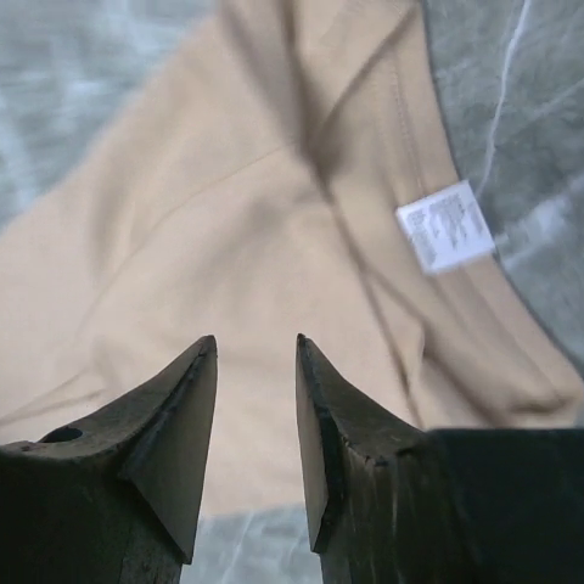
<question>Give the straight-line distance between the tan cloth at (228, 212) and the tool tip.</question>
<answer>~0.105 meters</answer>
